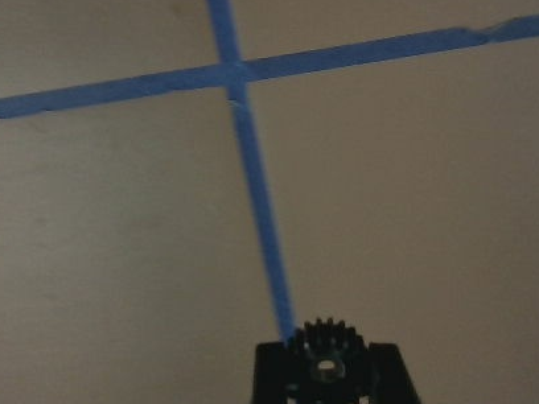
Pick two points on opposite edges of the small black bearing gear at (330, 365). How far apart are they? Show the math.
Real size: about 1.9 cm
Edges: (291, 367), (369, 365)
Size in the image = sqrt((369 - 291)^2 + (367 - 365)^2) = 78 px
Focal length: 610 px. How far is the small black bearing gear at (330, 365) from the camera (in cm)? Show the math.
Distance = focal length * real size / size in the image = 610 * 1.9 / 78 = 14.9 cm
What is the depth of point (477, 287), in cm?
32.9
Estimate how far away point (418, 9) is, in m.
0.27
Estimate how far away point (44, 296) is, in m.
0.33
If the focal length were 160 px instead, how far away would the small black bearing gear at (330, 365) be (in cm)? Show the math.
Distance = focal length * real size / size in the image = 160 * 1.9 / 78 = 3.9 cm
